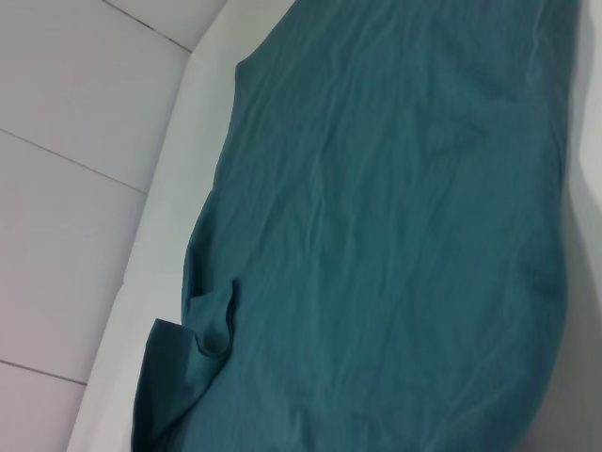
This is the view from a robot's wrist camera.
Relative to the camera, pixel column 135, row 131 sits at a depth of 47.8 inches.
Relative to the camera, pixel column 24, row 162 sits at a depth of 41.0 inches.
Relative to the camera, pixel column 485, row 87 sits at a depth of 15.5 inches.
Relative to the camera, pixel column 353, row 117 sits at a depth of 20.9 inches.
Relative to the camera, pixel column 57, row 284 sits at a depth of 40.0 inches.
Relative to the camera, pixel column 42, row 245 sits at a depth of 40.1 inches.
